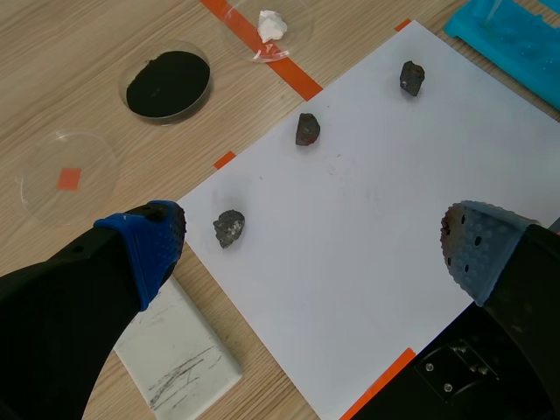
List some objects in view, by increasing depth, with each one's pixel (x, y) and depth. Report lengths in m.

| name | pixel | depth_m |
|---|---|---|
| orange tape | [409, 354] | 0.238 |
| dark gray rock | [229, 225] | 0.261 |
| white paper sheet | [323, 233] | 0.271 |
| dark gray rock | [308, 129] | 0.281 |
| dark gray rock | [412, 75] | 0.289 |
| blue plastic tray | [517, 40] | 0.295 |
| orange tape | [220, 163] | 0.299 |
| orange tape | [68, 179] | 0.306 |
| petri dish | [66, 178] | 0.307 |
| orange tape | [286, 69] | 0.324 |
| white chunk | [271, 25] | 0.325 |
| dark green powder | [171, 82] | 0.327 |
| petri dish | [167, 83] | 0.328 |
| petri dish | [239, 34] | 0.342 |

